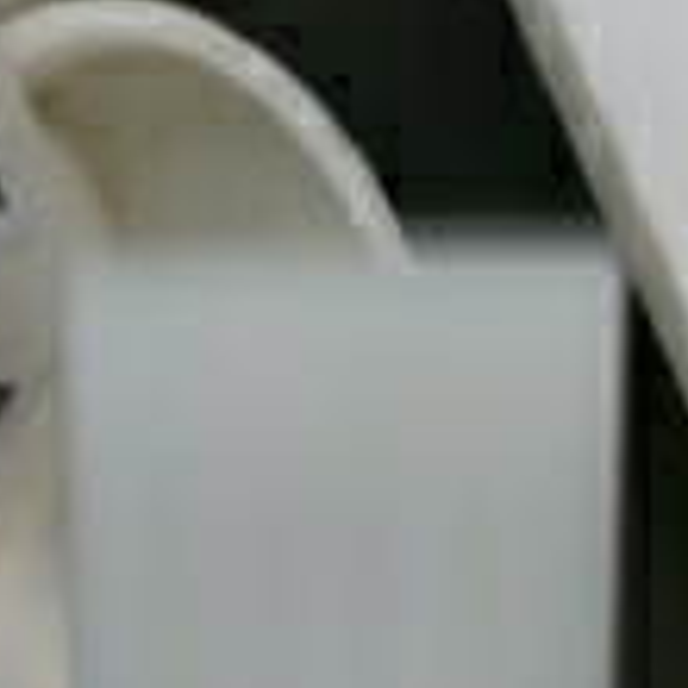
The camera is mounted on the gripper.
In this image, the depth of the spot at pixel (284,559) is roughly 7.5 cm.
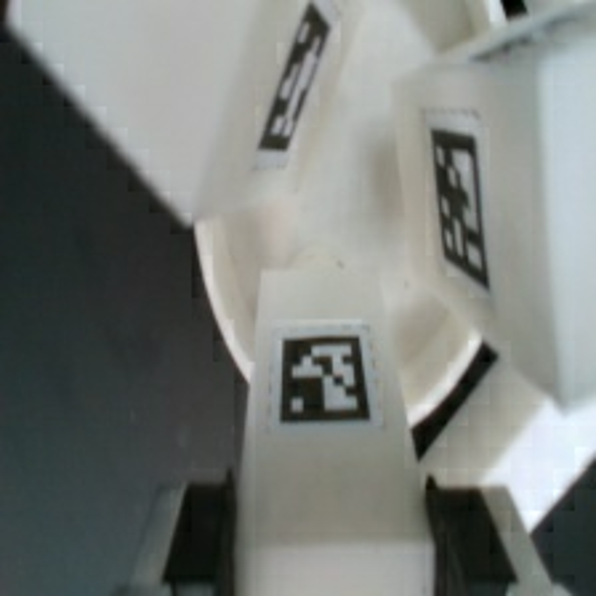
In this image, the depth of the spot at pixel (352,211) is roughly 15.8 cm.
